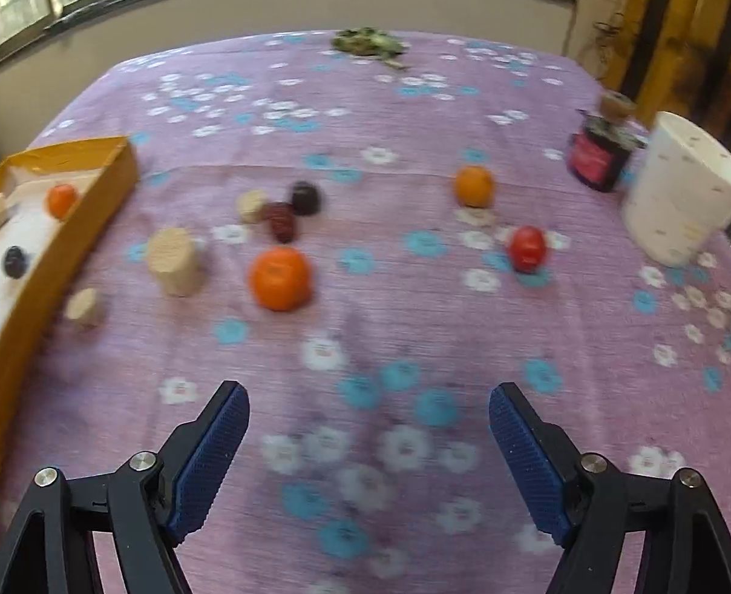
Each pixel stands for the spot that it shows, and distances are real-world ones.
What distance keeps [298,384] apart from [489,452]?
103 millimetres

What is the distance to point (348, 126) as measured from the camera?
0.326 metres

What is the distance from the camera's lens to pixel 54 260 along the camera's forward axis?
19.3 centimetres

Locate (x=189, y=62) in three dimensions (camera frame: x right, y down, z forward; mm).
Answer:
(-274, -363, 447)

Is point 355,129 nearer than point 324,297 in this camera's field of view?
No

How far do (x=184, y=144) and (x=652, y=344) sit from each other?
0.436 meters

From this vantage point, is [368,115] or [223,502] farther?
[368,115]

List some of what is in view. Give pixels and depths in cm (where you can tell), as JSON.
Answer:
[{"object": "white perforated cup", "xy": [683, 198]}, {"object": "yellow-rimmed white tray", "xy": [85, 227], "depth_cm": 22.4}, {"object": "red fruit", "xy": [527, 247], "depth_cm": 21.4}, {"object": "green sprig", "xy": [369, 43], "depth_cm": 44.3}, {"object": "dark red jar", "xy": [599, 158], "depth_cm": 26.7}]

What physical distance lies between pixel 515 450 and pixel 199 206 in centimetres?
26.3

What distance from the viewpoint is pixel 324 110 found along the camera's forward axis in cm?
34.7

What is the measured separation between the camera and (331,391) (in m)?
0.173

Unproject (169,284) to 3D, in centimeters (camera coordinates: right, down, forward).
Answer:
(-11.9, -0.7, 20.4)

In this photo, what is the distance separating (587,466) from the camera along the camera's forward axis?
6.7 centimetres

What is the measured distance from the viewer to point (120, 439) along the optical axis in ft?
0.526

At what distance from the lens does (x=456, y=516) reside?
0.149 m

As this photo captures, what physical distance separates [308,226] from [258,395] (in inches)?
4.74

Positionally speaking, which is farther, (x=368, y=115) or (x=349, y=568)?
(x=368, y=115)

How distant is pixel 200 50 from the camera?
19.11 inches
